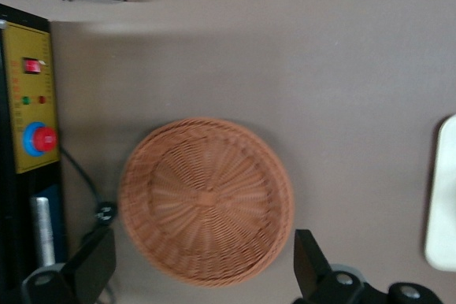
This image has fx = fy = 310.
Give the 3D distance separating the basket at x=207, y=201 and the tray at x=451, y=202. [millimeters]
413
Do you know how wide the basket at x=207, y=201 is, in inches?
11.5
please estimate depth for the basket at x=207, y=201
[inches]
21.4
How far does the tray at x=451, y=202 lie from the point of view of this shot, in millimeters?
508
